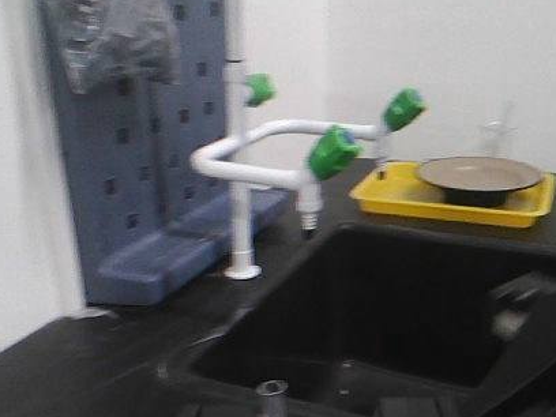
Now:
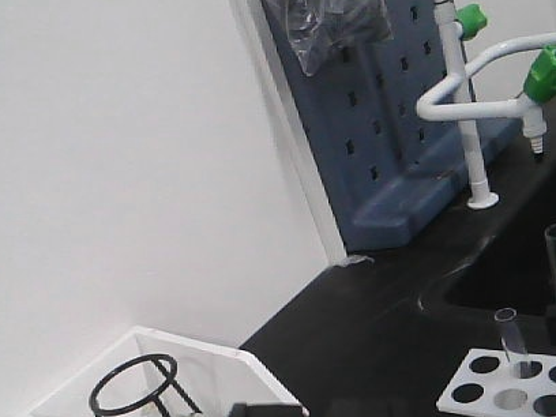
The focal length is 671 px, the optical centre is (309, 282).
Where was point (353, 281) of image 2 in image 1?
[87, 337]
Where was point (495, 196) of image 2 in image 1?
[257, 269]
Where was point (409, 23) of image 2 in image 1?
[195, 78]
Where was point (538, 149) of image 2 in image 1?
[311, 225]
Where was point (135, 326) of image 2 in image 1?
out of view
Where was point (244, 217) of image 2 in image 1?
out of view
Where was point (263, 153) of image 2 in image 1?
[2, 168]
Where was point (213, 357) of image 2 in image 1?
out of view
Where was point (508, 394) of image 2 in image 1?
out of view
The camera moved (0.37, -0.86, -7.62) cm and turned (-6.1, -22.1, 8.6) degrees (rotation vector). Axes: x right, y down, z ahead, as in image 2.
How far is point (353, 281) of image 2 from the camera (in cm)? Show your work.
In image 1: (87, 337)
Lens distortion: small
Corrected for the turn = (87, 337) rotated by (6.1, 22.1, -8.6) degrees = (358, 276)
Parallax in x = 358 - 353 = 5 px, too small to triangulate
Estimated depth ~ 90.4 cm
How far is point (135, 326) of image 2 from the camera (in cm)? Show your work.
In image 1: out of view, so can't triangulate
Estimated depth ~ 73.4 cm
